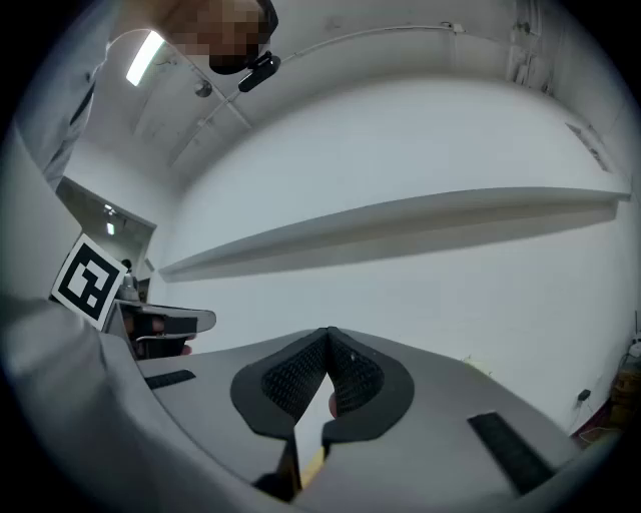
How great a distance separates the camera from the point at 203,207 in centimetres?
104.5

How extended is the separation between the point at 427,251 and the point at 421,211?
15.4 cm

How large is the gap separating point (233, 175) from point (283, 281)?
904mm

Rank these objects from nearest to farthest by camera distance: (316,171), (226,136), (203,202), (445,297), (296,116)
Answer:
(445,297)
(316,171)
(296,116)
(203,202)
(226,136)

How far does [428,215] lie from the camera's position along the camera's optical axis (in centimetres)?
52.7

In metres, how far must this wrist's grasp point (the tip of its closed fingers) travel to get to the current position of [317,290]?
0.54

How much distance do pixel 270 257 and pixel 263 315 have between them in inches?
12.10

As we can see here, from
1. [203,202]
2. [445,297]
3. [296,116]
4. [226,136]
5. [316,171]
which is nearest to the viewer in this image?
[445,297]

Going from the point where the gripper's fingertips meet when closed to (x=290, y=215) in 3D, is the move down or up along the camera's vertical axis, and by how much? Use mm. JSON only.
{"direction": "up", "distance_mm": 208}

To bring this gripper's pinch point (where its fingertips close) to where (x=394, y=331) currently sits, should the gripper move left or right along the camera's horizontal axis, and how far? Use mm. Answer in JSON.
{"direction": "right", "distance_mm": 267}

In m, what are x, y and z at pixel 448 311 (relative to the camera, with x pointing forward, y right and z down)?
(0.423, 0.445, 0.200)

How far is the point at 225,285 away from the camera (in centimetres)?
89.0

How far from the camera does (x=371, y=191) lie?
18.87 inches

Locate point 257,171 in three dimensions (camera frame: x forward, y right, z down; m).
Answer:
(0.828, -0.394, -0.510)

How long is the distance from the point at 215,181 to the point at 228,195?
47.3cm

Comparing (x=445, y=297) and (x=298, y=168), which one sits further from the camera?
(x=298, y=168)

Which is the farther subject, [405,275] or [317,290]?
[317,290]

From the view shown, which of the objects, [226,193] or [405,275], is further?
[226,193]

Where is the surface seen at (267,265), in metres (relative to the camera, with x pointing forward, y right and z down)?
(0.792, -0.291, 0.058)

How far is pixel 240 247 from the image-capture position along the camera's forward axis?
32.52 inches

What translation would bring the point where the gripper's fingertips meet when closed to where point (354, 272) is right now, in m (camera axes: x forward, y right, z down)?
(0.498, 0.139, 0.019)

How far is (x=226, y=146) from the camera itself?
141.4 cm

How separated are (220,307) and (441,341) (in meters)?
1.16

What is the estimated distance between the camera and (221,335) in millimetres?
781

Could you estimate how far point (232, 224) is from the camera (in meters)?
0.77

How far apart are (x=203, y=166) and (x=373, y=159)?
2.34 meters

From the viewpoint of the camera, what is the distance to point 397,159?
0.47 m
